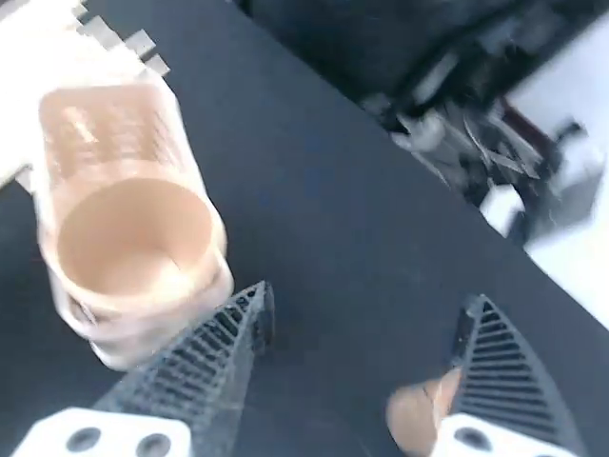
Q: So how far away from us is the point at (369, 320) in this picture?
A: 40.6 centimetres from the camera.
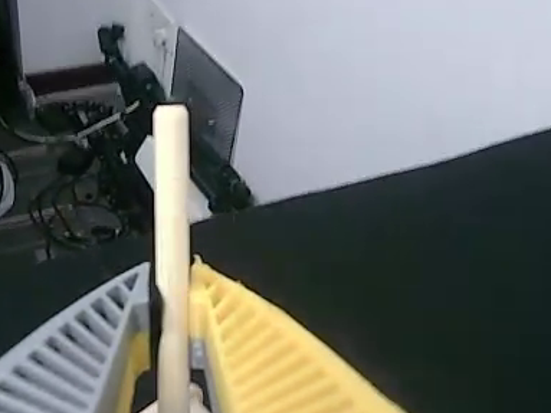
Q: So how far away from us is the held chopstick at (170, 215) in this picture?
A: 13.3 centimetres from the camera.
